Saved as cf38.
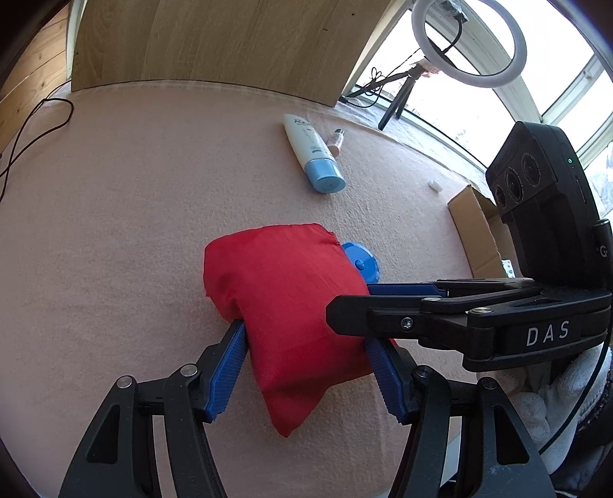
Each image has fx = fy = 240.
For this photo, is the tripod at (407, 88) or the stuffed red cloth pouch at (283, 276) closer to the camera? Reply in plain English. Depth-wise, of the tripod at (407, 88) and the stuffed red cloth pouch at (283, 276), the nearer is the stuffed red cloth pouch.
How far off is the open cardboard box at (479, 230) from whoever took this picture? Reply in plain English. Looking through the camera, the open cardboard box at (479, 230) is about 32.6 cm away.
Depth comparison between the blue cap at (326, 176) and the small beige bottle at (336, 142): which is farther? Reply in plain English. Between the blue cap at (326, 176) and the small beige bottle at (336, 142), the greater distance from the camera belongs to the small beige bottle.
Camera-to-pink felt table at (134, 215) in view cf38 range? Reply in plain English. The pink felt table at (134, 215) in view cf38 has a depth from the camera of 16.2 cm.
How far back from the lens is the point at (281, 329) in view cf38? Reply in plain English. The distance between the camera and the point at (281, 329) in view cf38 comes out to 10.6 cm.
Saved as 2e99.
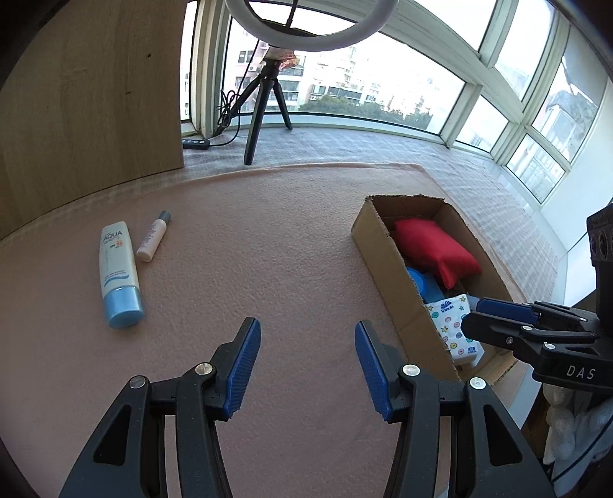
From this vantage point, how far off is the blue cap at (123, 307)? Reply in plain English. The z-distance from the camera to the blue cap at (123, 307) is 17.0 cm.
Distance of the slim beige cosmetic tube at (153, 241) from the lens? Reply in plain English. The depth of the slim beige cosmetic tube at (153, 241) is 23.1 cm.
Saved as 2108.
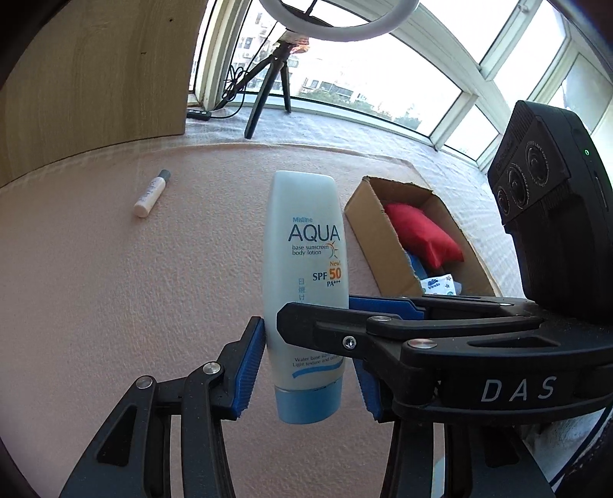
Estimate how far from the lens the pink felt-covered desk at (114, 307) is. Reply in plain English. The pink felt-covered desk at (114, 307) appears at a camera distance of 15.9 cm.
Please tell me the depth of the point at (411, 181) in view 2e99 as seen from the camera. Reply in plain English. Relative to the camera, the point at (411, 181) in view 2e99 sits at a depth of 47.1 cm.
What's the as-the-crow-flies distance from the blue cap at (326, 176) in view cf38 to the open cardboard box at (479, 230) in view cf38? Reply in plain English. The vector from the blue cap at (326, 176) in view cf38 to the open cardboard box at (479, 230) in view cf38 has a length of 29.2 cm.
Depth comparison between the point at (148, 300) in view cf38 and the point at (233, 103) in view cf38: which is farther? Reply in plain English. Of the point at (148, 300) in view cf38 and the point at (233, 103) in view cf38, the more distant from the viewpoint is the point at (233, 103) in view cf38.
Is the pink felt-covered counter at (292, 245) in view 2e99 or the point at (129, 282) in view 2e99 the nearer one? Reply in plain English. Of the pink felt-covered counter at (292, 245) in view 2e99 and the point at (129, 282) in view 2e99, the lower depth value goes to the point at (129, 282) in view 2e99.
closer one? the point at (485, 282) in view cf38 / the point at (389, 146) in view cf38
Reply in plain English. Between the point at (485, 282) in view cf38 and the point at (389, 146) in view cf38, the one more in the foreground is the point at (485, 282) in view cf38.
